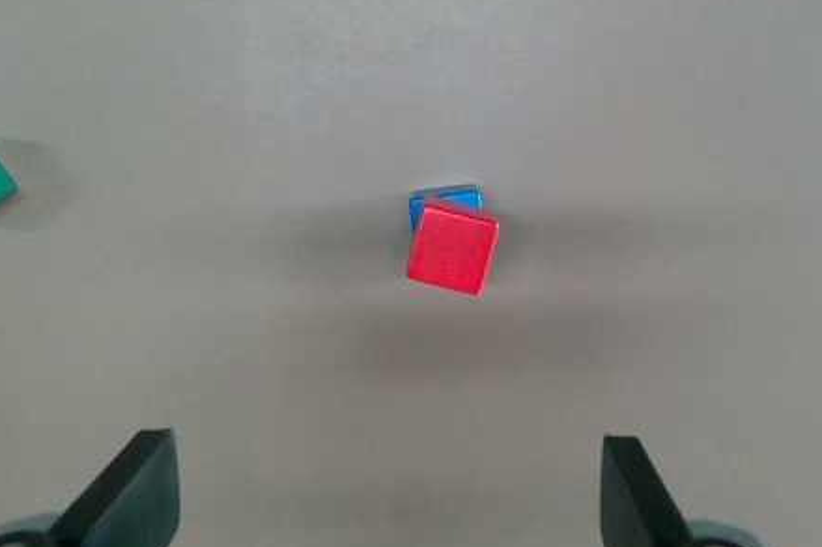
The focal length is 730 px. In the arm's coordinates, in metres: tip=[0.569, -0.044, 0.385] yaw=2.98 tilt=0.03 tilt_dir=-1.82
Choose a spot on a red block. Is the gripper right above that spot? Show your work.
Red block: pixel (458, 236)
Spot straight below the gripper: (421, 243)
Offset right in the image ≈ 0.024 m
Offset up in the image ≈ 0.004 m
Image right, in the arm's axes = (cos(yaw), sin(yaw)) = (cos(2.98), sin(2.98)) = (-0.987, 0.161)
Image up, in the arm's axes = (-sin(yaw), cos(yaw)) = (-0.161, -0.987)
Move = offset right × image right + offset up × image up = 0.024 × (-0.987, 0.161) + 0.004 × (-0.161, -0.987) = (-0.024, 0.000) m
Target = tip + move = (0.569, -0.044) + (-0.024, 0.000) = (0.545, -0.044) m
Length of the move = √((-0.024)² + 0.000²) = 0.024 m
Lined up (within 0.02 m)? 0.024 ≥ 0.02, so no
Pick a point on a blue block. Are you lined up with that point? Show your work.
Blue block: pixel (466, 195)
Spot straight below the gripper: (421, 243)
Offset right in the image ≈ 0.030 m
Offset up in the image ≈ 0.025 m
Image right, in the arm's axes = (cos(yaw), sin(yaw)) = (cos(2.98), sin(2.98)) = (-0.987, 0.161)
Image up, in the arm's axes = (-sin(yaw), cos(yaw)) = (-0.161, -0.987)
Move = offset right × image right + offset up × image up = 0.030 × (-0.987, 0.161) + 0.025 × (-0.161, -0.987) = (-0.034, -0.020) m
Target = tip + move = (0.569, -0.044) + (-0.034, -0.020) = (0.535, -0.064) m
Length of the move = √((-0.034)² + (-0.020)²) = 0.039 m
Lined up (within 0.02 m)? 0.039 ≥ 0.02, so no
